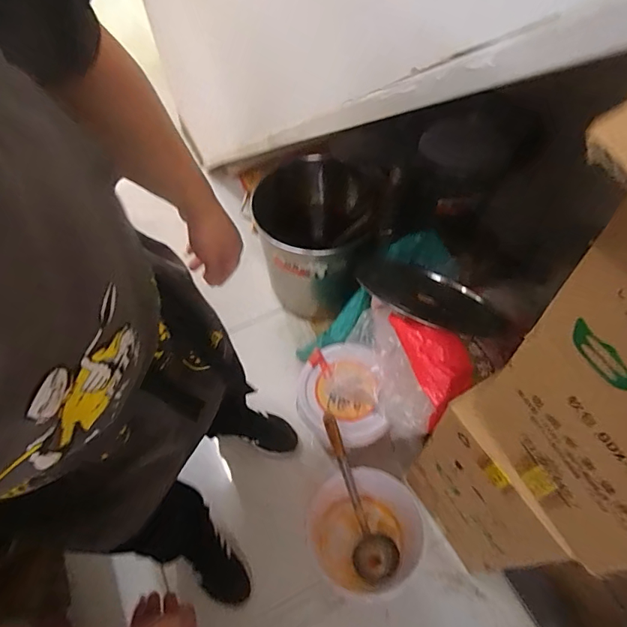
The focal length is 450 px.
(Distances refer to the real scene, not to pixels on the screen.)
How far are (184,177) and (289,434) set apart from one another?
0.840m

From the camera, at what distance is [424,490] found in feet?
3.340

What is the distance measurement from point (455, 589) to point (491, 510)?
406 millimetres

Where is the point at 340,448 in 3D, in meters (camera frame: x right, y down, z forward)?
(0.054, 0.275, 0.926)

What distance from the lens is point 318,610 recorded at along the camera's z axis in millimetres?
1042

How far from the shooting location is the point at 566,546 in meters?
0.572

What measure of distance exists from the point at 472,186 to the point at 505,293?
29.6 centimetres

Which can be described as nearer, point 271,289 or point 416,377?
point 416,377

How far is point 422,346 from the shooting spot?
866 mm

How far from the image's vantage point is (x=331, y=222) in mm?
1363

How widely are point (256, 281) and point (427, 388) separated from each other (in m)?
0.757

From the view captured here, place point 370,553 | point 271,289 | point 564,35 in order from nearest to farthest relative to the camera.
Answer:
1. point 564,35
2. point 370,553
3. point 271,289

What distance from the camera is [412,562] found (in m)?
1.012

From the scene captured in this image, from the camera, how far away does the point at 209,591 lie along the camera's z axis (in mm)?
1007

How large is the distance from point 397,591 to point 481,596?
0.184m

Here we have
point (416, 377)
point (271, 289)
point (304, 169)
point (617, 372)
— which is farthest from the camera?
point (271, 289)

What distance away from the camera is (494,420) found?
2.037ft

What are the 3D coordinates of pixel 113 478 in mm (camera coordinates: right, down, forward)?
(-230, 190, 523)

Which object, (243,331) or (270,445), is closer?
(270,445)

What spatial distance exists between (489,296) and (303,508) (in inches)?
27.27

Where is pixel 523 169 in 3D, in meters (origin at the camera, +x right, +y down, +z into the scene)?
(0.497, -0.341, 1.077)

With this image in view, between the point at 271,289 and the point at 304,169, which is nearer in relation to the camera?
the point at 304,169

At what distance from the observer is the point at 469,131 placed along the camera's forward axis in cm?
111.9
